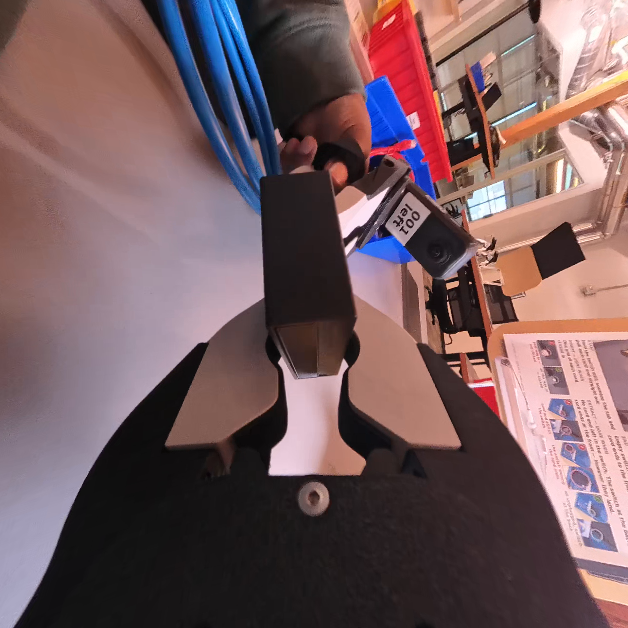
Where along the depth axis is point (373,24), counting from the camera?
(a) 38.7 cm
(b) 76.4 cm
b
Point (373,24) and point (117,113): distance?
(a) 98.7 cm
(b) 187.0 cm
a
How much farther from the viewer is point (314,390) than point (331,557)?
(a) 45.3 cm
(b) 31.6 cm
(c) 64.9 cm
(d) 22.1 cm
d
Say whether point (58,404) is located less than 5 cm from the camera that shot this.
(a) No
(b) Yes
a
